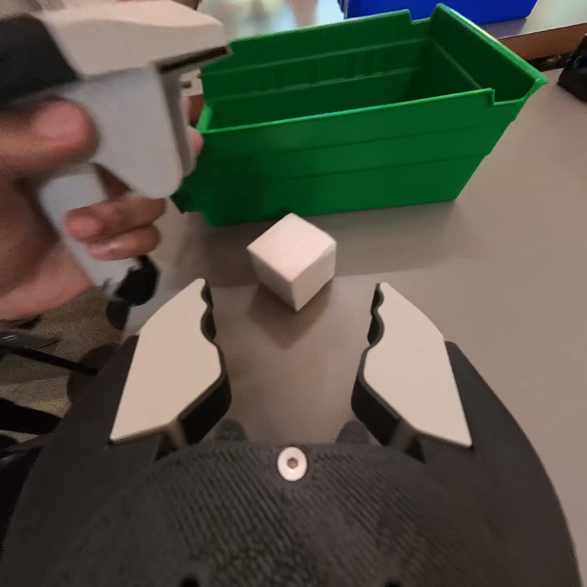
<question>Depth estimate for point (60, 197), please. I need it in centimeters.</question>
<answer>12 centimeters.</answer>
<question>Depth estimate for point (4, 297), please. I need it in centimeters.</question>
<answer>13 centimeters.</answer>
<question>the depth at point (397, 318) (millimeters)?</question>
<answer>99 millimeters.</answer>
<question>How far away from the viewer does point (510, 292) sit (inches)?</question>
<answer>8 inches.</answer>
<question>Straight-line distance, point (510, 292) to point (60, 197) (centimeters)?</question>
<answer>30 centimeters.</answer>
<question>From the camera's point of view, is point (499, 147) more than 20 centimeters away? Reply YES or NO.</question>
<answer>YES.</answer>
